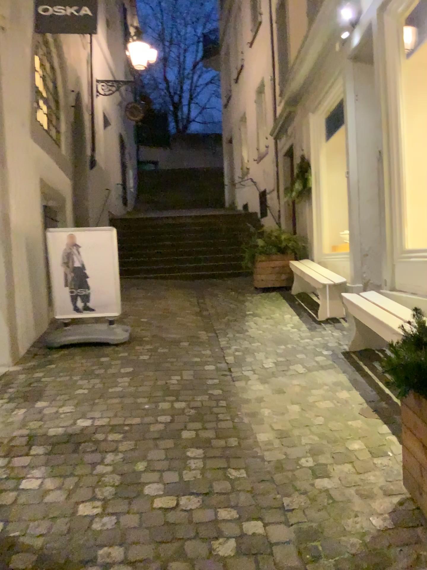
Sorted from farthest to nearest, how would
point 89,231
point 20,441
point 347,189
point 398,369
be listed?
point 347,189, point 89,231, point 20,441, point 398,369

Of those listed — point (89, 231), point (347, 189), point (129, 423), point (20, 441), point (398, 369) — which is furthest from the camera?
point (347, 189)

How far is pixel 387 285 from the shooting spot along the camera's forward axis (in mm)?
3865

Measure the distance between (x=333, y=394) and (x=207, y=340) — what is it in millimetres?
1770

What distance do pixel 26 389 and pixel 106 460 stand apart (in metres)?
1.27

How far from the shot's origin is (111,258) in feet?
15.2

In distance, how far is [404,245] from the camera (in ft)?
12.3

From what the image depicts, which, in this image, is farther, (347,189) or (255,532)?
(347,189)

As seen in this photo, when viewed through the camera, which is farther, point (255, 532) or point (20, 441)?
point (20, 441)

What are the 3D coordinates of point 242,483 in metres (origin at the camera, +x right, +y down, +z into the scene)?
(0.14, 0.96, 2.22)

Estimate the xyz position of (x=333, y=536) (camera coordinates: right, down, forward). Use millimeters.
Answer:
(468, 995, 1826)

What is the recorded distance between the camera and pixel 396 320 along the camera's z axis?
3.09 meters

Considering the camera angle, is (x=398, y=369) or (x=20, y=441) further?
(x=20, y=441)

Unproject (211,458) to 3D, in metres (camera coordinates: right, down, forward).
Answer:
(-0.01, 0.93, 2.44)

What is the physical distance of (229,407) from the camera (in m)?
3.07

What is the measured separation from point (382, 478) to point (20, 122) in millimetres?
4127

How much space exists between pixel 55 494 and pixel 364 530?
132 cm

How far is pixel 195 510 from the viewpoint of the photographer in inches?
79.4

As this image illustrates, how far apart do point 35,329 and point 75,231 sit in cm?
99

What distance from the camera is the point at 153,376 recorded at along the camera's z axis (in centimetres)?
364

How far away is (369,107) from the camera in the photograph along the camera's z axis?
458cm

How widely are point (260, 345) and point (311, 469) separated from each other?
2.13 metres

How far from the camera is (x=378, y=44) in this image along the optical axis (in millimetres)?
3904
